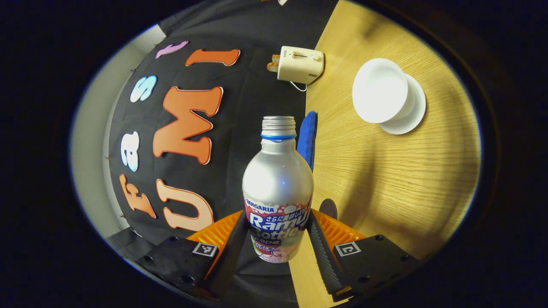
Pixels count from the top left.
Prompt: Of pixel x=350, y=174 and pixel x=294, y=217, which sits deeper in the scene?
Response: pixel x=350, y=174

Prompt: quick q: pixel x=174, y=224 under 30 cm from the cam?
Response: no

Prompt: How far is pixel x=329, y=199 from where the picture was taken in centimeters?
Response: 26.4 cm

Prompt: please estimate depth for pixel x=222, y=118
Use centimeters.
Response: 46.9 cm

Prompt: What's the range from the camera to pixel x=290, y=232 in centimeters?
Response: 10.1 cm

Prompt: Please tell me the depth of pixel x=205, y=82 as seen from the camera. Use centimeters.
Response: 44.9 cm

